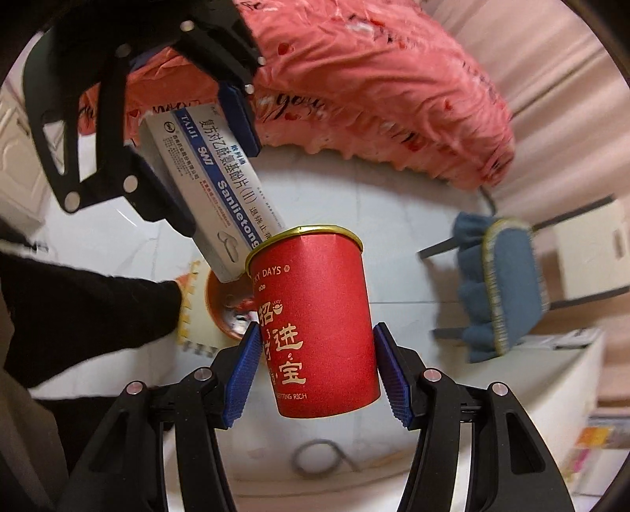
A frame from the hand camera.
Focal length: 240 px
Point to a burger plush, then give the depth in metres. I don't see any burger plush in this image.
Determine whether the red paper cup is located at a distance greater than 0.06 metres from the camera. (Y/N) Y
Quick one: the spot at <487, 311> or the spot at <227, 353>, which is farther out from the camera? the spot at <487, 311>
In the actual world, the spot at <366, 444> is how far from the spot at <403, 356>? 0.983 metres
